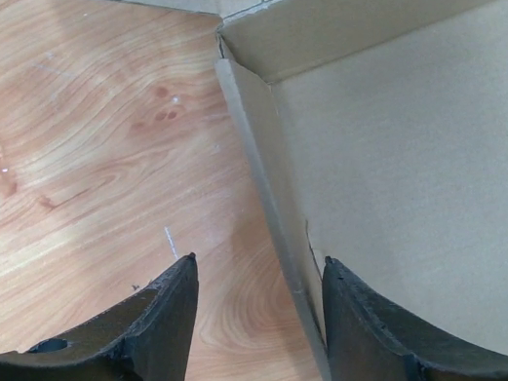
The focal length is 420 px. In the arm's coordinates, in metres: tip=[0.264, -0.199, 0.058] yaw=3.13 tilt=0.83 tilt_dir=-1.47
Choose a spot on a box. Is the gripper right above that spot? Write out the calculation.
Box: at (449, 103)
Going straight down, the gripper lands at: (272, 248)
Offset right in the image ≈ 0.075 m
Offset up in the image ≈ 0.065 m
Image right, in the arm's axes = (cos(yaw), sin(yaw)) = (cos(3.13), sin(3.13)) = (-1.000, 0.012)
Image up, in the arm's axes = (-sin(yaw), cos(yaw)) = (-0.012, -1.000)
Move = offset right × image right + offset up × image up = 0.075 × (-1.000, 0.012) + 0.065 × (-0.012, -1.000) = (-0.076, -0.064) m
Target = tip + move = (0.264, -0.199) + (-0.076, -0.064) = (0.188, -0.263) m
Length of the move = √((-0.076)² + (-0.064)²) = 0.099 m
Lined up (within 0.02 m)? 0.099 ≥ 0.02, so no
